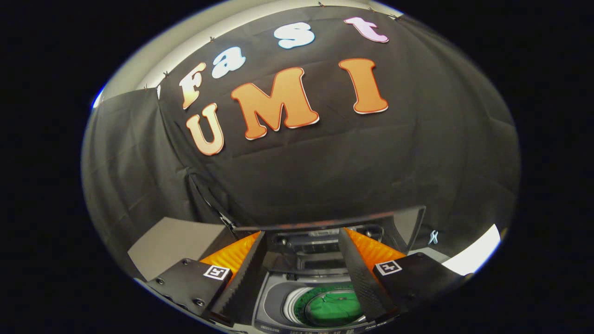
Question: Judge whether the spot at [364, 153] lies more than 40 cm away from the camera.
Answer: Yes

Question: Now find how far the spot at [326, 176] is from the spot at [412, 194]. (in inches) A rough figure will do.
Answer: 20 in

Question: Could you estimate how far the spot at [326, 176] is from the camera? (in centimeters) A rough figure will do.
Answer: 73 cm

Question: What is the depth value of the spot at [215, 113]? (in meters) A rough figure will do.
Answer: 0.73 m

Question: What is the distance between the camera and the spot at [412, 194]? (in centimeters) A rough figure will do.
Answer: 67 cm

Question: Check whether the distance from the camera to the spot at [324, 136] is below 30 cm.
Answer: No

